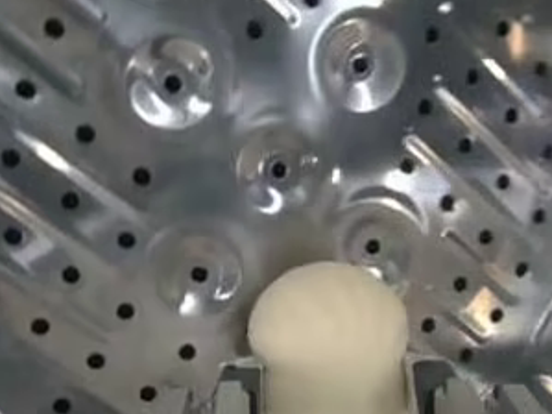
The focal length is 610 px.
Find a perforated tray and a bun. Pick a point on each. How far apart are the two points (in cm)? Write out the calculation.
Perforated tray: at (266, 104), depth: about 22.9 cm
Bun: at (324, 335), depth: about 23.0 cm
Offset across the image: about 8.9 cm
Depth offset = 23.0 - 22.9 = 0.1 cm
Total distance = sqrt(offset across the image^2 + depth offset^2) = sqrt(8.9^2 + 0.1^2) = 8.9 cm
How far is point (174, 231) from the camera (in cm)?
22.9
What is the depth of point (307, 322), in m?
0.23
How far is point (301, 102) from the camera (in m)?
0.23
